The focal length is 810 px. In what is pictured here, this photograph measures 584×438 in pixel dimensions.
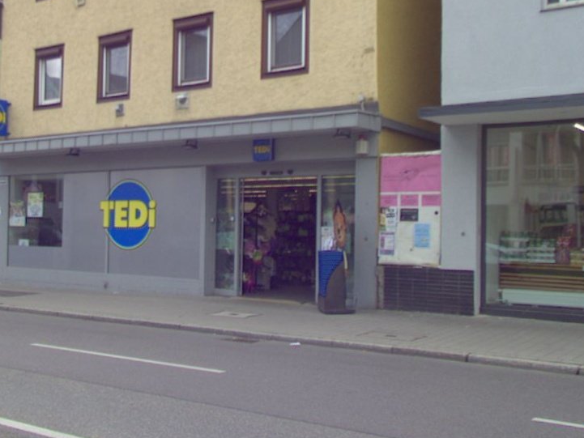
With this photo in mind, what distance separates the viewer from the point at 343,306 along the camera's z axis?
45.6ft

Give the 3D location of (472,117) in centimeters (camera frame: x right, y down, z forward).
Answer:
(268, -151, 1301)

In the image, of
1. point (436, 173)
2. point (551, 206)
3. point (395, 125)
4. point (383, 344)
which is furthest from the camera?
point (551, 206)

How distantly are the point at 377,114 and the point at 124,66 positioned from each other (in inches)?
257

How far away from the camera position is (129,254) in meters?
17.4

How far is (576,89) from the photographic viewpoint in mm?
12867

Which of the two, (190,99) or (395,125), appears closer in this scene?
(395,125)

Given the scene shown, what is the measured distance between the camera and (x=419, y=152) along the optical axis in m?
14.1

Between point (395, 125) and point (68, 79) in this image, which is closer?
point (395, 125)

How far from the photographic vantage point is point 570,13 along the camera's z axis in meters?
12.9

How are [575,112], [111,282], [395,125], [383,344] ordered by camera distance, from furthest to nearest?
1. [111,282]
2. [395,125]
3. [575,112]
4. [383,344]

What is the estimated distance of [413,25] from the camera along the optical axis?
15954mm

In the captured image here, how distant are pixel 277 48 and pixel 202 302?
16.3 feet

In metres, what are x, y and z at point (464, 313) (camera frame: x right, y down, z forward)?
(2.67, 1.47, 13.66)

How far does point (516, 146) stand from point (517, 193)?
82 centimetres

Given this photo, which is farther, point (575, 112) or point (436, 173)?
point (436, 173)

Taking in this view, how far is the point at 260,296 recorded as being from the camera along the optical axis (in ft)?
54.9

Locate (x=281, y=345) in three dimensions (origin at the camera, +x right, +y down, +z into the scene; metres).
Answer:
(-0.17, 1.66, 11.18)

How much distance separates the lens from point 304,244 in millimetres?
21156

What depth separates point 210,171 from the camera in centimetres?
1640

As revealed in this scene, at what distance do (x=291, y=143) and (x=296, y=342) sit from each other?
498cm

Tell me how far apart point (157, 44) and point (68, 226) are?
4.67 m

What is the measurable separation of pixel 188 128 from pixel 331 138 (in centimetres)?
277
